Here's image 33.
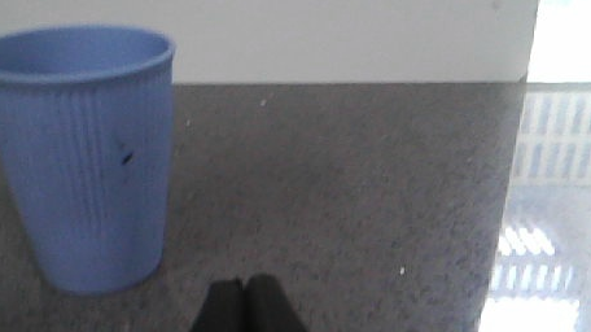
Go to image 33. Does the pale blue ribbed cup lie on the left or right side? left
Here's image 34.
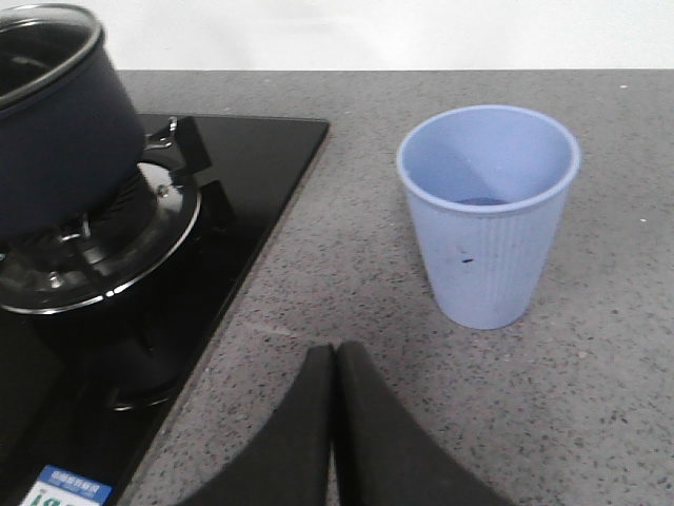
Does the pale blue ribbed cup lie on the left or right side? right
